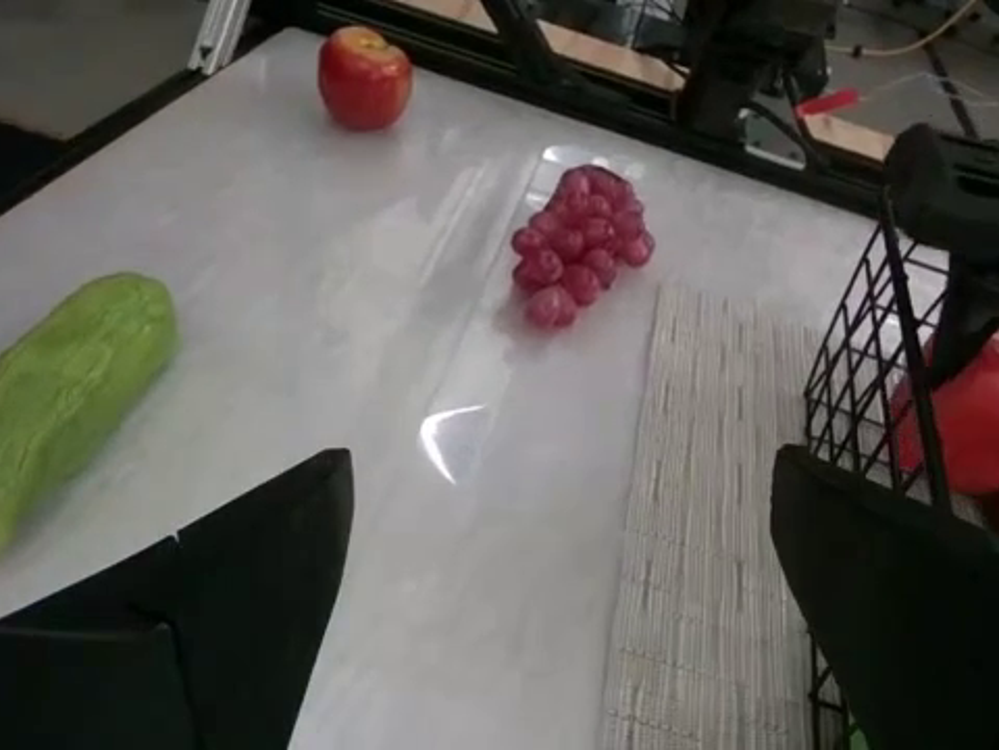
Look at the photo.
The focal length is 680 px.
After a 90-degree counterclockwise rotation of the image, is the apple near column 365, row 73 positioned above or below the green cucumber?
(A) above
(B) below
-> (A) above
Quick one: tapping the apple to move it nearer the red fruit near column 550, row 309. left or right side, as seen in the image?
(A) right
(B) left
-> (B) left
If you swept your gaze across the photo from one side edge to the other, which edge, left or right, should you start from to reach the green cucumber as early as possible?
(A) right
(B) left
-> (B) left
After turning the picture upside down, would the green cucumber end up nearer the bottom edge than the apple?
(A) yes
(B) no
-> (B) no
